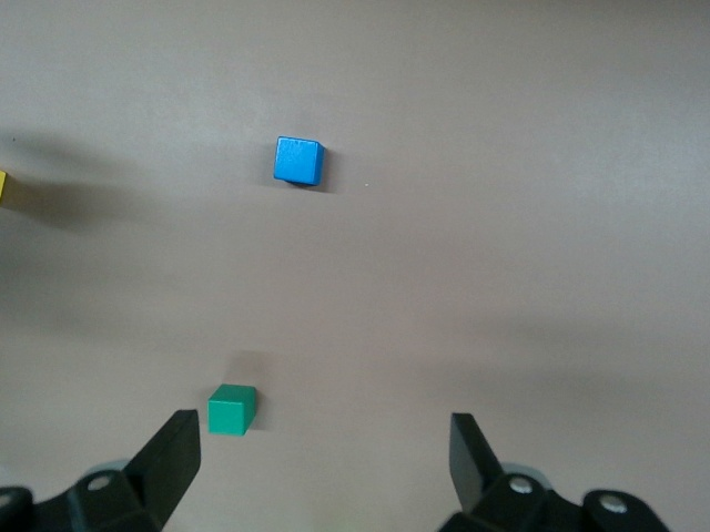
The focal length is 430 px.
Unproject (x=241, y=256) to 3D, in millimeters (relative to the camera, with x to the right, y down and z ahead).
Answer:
(-157, -15, 577)

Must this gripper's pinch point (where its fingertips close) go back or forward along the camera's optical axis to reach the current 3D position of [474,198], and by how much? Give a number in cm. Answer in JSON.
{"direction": "forward", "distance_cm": 38.5}

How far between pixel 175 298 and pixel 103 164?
0.660ft

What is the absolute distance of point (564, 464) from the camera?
0.60 m

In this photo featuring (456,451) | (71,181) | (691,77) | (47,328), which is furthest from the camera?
(47,328)

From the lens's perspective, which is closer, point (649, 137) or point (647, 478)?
point (649, 137)

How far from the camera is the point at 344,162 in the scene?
21.65 inches

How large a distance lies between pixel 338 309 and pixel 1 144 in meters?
0.50

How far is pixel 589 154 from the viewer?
0.53m

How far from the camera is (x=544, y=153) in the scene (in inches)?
21.05

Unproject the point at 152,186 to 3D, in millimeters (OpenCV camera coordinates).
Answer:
(-273, -108, 567)

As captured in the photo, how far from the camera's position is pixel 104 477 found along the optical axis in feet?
0.36

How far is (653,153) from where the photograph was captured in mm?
528

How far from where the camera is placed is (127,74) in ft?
1.79

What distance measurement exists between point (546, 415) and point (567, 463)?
3.22 inches

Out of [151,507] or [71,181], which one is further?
[71,181]

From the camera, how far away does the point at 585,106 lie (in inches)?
20.60

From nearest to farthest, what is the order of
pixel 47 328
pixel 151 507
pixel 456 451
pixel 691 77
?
pixel 151 507 < pixel 456 451 < pixel 691 77 < pixel 47 328

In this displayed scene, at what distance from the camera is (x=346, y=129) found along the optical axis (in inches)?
21.37

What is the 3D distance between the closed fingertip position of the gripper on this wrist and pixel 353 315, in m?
0.42

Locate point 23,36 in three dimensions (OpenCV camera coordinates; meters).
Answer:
(-0.425, -0.295, 0.543)

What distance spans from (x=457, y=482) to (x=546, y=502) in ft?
0.14

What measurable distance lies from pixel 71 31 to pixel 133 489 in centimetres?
63.5

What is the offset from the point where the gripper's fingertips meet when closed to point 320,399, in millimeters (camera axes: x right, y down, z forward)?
(-43, 127, 442)

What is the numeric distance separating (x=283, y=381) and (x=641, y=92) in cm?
59.2

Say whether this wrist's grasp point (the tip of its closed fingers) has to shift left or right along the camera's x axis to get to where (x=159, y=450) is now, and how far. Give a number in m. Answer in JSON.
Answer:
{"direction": "left", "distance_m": 0.046}

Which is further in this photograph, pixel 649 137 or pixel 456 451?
pixel 649 137
